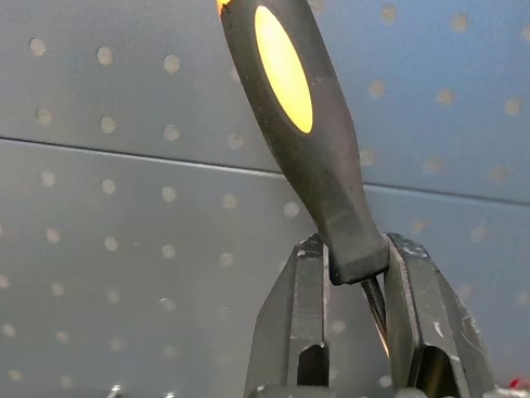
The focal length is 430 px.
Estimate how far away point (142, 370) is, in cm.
19.3
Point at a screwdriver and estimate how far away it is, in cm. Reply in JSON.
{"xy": [282, 62], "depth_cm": 9.7}
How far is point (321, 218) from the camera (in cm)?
11.4
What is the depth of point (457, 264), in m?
0.171
